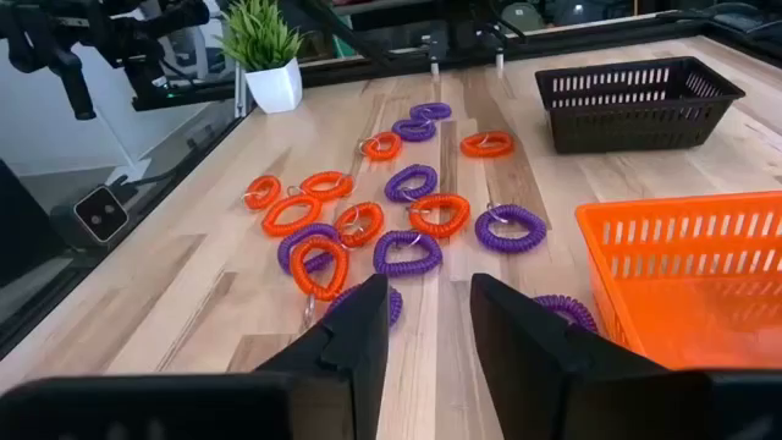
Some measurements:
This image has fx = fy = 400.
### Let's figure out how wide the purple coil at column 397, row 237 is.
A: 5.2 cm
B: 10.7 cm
A

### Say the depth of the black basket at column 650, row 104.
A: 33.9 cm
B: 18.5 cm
A

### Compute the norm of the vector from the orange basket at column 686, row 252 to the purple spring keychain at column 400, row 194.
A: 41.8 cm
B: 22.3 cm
B

